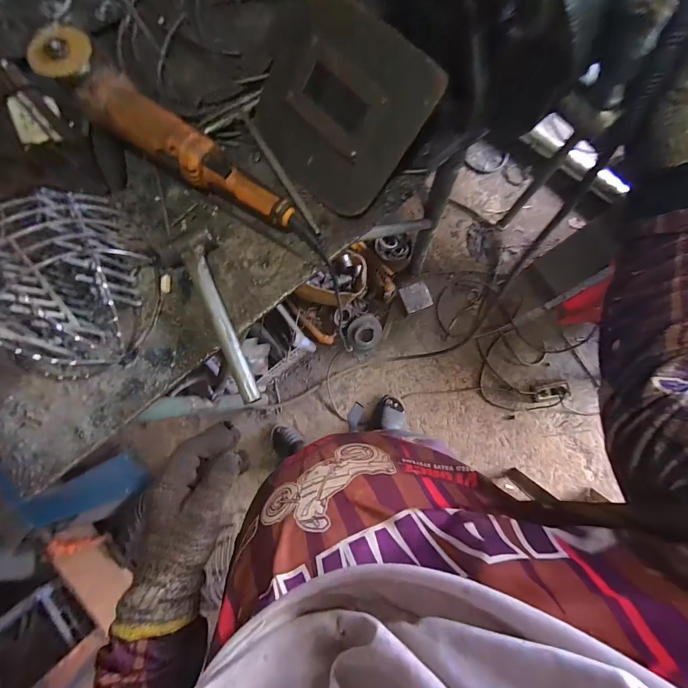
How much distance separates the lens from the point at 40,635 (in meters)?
1.114

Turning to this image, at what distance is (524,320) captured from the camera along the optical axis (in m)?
1.249

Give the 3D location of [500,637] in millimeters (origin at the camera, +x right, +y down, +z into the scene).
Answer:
(69, 130, 144)

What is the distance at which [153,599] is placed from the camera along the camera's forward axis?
271 mm

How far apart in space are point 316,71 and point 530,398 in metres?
1.227

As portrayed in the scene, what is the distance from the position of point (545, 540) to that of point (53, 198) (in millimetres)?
586

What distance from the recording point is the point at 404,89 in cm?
35.8

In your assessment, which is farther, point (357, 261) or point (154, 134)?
point (357, 261)

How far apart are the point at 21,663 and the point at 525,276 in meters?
2.227

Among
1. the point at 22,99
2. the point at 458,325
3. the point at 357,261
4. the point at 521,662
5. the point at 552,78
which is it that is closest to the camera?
the point at 521,662

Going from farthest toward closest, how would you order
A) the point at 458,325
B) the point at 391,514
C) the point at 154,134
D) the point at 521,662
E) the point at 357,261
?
the point at 458,325 → the point at 357,261 → the point at 154,134 → the point at 391,514 → the point at 521,662

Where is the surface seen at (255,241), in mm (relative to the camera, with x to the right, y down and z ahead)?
(-122, -141, 449)

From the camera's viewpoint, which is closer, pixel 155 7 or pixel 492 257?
pixel 155 7

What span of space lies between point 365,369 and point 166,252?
944 mm

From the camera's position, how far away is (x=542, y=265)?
4.014 feet

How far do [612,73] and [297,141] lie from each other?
331mm

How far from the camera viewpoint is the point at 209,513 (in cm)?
29.8

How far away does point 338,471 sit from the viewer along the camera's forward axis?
0.996 feet

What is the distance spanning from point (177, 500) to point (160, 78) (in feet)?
1.915

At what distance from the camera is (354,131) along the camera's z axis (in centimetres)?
39.1

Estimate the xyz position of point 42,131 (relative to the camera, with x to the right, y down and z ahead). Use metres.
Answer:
(-0.424, -0.299, 0.459)

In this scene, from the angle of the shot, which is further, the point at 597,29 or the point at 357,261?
the point at 357,261

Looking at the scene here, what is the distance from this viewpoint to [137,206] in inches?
18.54
